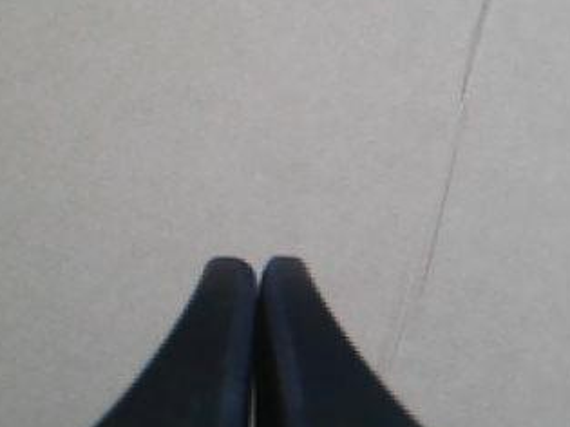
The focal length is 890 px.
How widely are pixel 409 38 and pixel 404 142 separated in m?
0.04

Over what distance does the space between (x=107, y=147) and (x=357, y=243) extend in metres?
0.09

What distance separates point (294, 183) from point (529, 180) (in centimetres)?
8.1

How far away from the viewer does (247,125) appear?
306mm

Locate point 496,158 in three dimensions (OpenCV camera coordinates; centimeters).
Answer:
(7.3, -1.9, 31.4)

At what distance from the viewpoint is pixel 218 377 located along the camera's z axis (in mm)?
90

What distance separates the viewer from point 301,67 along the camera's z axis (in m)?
0.32

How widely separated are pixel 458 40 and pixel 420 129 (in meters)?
0.04

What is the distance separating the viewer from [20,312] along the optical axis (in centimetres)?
27.3

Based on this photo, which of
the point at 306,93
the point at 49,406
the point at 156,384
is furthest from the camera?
the point at 306,93

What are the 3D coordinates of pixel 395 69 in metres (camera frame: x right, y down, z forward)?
(0.040, -0.052, 0.323)

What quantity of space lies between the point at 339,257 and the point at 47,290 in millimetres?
92

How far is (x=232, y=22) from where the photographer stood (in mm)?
322

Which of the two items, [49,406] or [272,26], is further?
[272,26]

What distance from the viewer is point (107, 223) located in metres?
0.29

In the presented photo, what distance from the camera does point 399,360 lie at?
28.3 centimetres

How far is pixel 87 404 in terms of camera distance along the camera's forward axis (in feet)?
0.87

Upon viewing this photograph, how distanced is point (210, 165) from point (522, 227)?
0.345 feet

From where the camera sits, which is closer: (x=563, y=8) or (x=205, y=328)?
(x=205, y=328)

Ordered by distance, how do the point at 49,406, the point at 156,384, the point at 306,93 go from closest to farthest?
the point at 156,384, the point at 49,406, the point at 306,93

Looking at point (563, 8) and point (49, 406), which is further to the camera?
point (563, 8)

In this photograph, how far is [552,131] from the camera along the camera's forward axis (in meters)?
0.32

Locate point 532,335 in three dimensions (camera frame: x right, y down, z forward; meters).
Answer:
(0.077, 0.037, 0.291)
